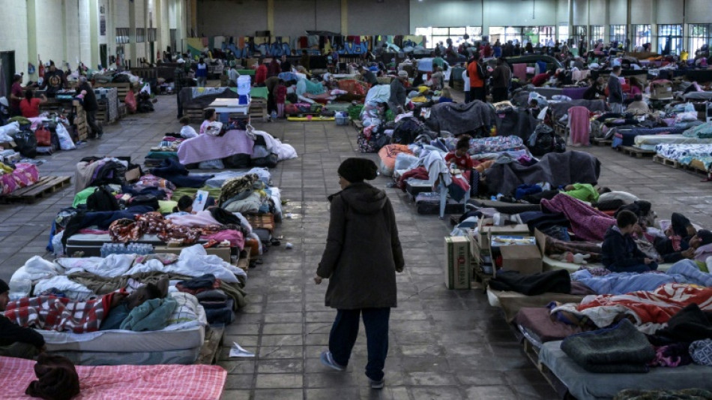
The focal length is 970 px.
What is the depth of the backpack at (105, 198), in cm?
1097.7
